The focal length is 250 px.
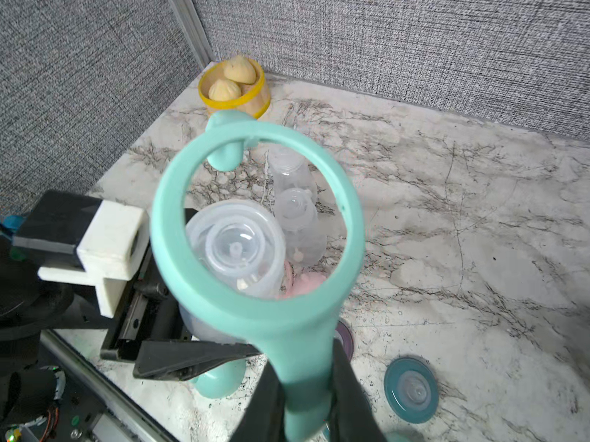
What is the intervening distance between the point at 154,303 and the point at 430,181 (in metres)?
0.48

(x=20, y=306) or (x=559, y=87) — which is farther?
(x=559, y=87)

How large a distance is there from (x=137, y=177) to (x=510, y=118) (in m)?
0.81

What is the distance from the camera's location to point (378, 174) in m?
0.49

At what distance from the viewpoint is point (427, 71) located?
0.49 meters

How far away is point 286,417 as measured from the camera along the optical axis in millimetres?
78

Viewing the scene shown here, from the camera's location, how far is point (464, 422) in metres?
0.31

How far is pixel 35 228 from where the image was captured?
0.13m

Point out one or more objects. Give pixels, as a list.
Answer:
- mint handle ring [249, 315]

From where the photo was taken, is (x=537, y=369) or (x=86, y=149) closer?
(x=537, y=369)

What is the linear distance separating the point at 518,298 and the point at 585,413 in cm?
13.1

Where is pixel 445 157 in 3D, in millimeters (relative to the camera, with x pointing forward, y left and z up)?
(482, -305, 119)

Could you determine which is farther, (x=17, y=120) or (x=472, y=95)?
(x=17, y=120)

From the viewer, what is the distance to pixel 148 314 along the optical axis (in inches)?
7.81

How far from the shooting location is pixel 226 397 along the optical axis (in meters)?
0.36

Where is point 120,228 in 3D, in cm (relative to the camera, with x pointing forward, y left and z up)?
(13.5, 9.1, -0.4)

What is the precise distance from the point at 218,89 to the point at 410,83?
17.32 inches

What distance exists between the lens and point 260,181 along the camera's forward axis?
0.53 m
